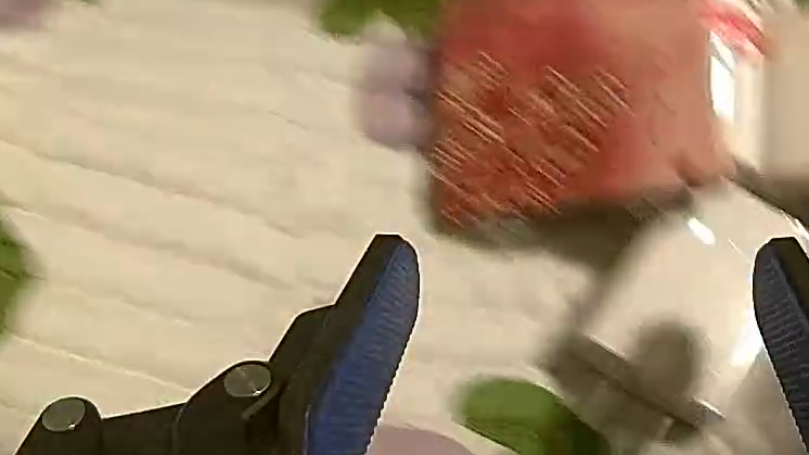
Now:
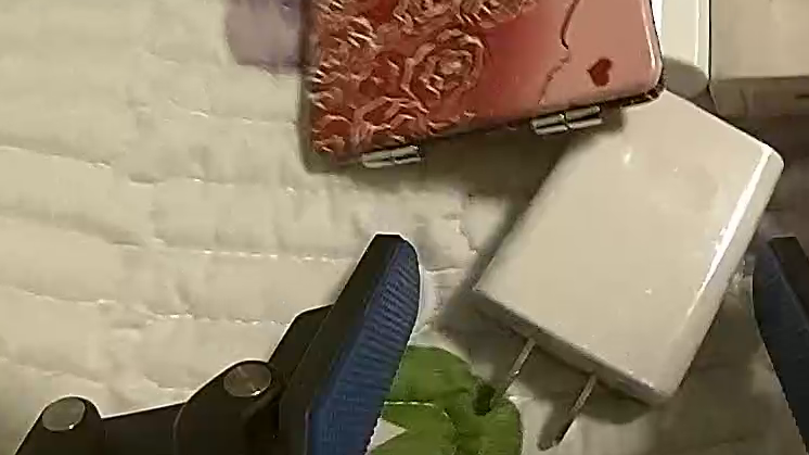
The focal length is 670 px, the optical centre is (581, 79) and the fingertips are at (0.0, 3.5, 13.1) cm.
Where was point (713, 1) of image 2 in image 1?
[766, 111]
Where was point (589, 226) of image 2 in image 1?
[659, 285]
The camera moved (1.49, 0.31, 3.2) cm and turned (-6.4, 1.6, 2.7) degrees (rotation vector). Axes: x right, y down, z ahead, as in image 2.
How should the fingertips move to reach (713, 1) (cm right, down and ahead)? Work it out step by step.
Match in image 1: (766, 111)
Lens distortion: too large to triangulate
Depth ≈ 13.9 cm
Right of the camera = (x - centre x) × depth / focal length = (713 - 581) × 13.9 / 670 = 2.7 cm
Down from the camera = (y - centre y) × depth / focal length = (1 - 79) × 13.9 / 670 = -1.6 cm
From the fingertips = (right, down, depth) - fingertips = (2.7, -1.6, 13.9) - (0.0, 3.5, 13.1) = (2.7, -5.1, 0.8) cm
Would closing now pinch that exact spot? no
